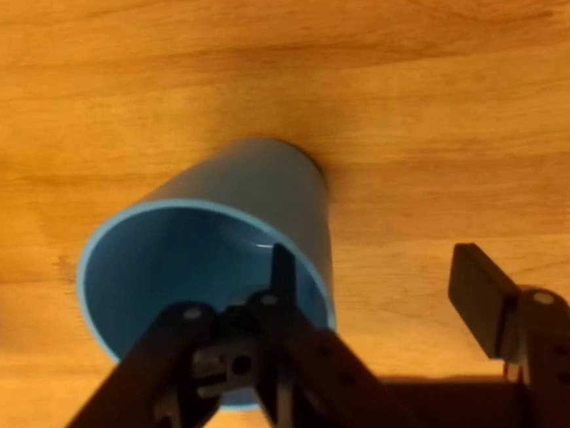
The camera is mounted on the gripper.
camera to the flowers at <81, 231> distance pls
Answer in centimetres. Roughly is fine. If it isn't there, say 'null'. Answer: null
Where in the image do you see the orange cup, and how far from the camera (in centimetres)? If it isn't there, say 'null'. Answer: null
How far into the scene is the blue cup at <202, 249>, counting from the camera? Answer in centimetres. Roughly is fine. If it isn't there, say 'null'. Answer: 21 cm
Between the spot at <13, 163> and the spot at <318, 65>, how far is it? Answer in centimetres. Roughly is fine. Answer: 15 cm
